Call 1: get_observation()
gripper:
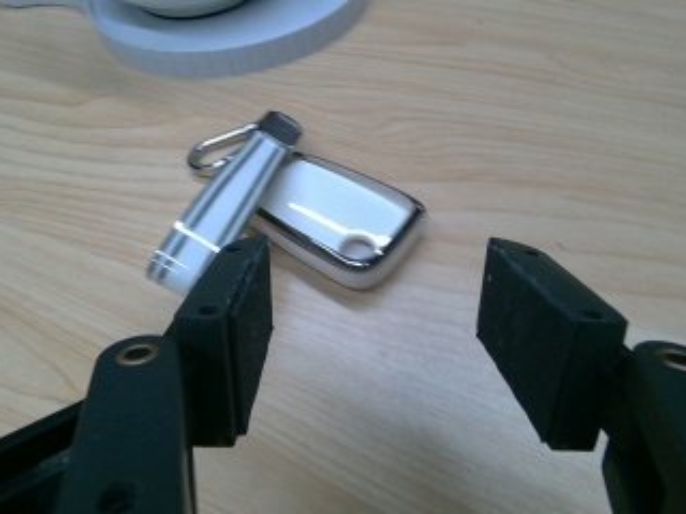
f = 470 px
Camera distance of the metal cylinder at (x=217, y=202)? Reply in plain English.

From the look of it, the metal cylinder at (x=217, y=202) is 14.1 centimetres from the camera.

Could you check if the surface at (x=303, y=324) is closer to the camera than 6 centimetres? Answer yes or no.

no

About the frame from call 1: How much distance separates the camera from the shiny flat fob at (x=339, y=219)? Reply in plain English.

The camera's distance to the shiny flat fob at (x=339, y=219) comes out to 16.4 centimetres.

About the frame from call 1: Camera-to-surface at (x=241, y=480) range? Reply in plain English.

The estimated depth of the surface at (x=241, y=480) from the camera is 13.2 centimetres.

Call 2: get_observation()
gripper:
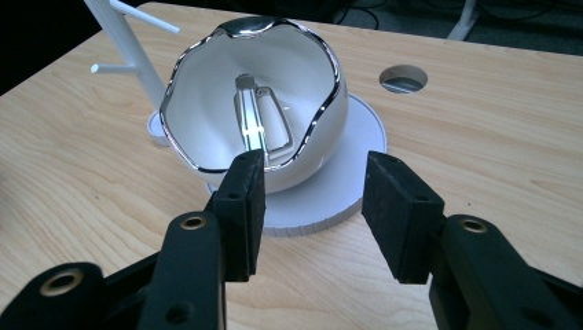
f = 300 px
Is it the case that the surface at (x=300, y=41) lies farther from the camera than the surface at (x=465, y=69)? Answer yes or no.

no

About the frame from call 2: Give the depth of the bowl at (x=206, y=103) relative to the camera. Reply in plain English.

The estimated depth of the bowl at (x=206, y=103) from the camera is 26.5 centimetres.

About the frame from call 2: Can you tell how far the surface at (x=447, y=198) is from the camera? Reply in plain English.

The depth of the surface at (x=447, y=198) is 23.1 centimetres.

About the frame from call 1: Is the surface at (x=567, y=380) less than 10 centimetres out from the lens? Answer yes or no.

yes

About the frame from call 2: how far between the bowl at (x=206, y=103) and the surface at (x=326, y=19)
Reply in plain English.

The distance from the bowl at (x=206, y=103) to the surface at (x=326, y=19) is 161.7 centimetres.

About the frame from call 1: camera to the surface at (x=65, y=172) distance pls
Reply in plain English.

Measured from the camera, the surface at (x=65, y=172) is 20.7 centimetres away.

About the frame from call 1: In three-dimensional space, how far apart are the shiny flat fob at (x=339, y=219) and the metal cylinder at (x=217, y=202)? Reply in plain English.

The estimated distance from the metal cylinder at (x=217, y=202) to the shiny flat fob at (x=339, y=219) is 4.4 centimetres.

